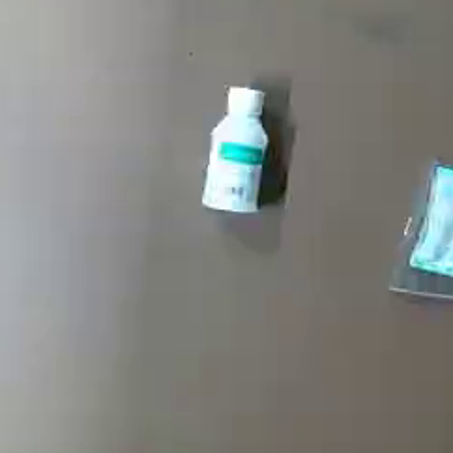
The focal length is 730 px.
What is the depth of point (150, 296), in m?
0.63
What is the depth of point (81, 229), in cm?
62.7
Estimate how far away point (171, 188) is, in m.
0.62
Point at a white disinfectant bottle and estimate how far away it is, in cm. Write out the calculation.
Pixel: (238, 137)
Edge pixels: (229, 209), (247, 89)
Span in the image = sqrt((247 - 229)^2 + (209 - 89)^2) = 121 px
Physical span ≈ 9.8 cm
Distance = focal length * physical span / span in the image = 730 * 9.8 / 121 = 59.1 cm
